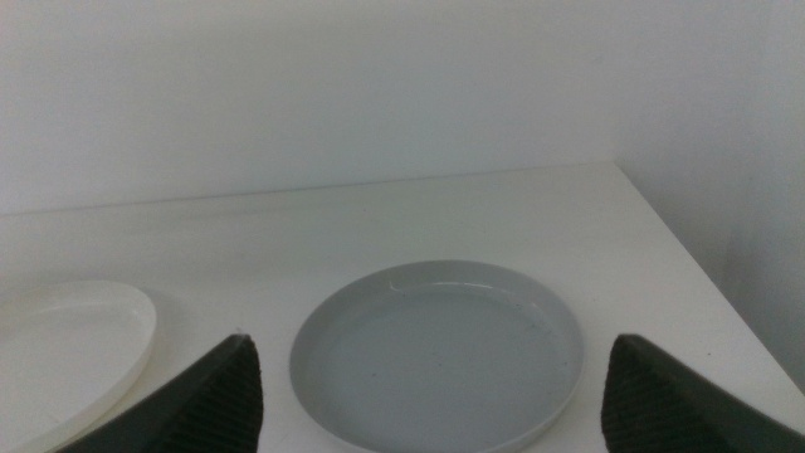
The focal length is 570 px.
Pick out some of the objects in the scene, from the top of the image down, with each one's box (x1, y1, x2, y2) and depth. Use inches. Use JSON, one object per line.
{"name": "white plate", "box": [289, 260, 584, 453], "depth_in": 14.7}
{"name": "white plate", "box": [0, 282, 156, 453], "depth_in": 16.2}

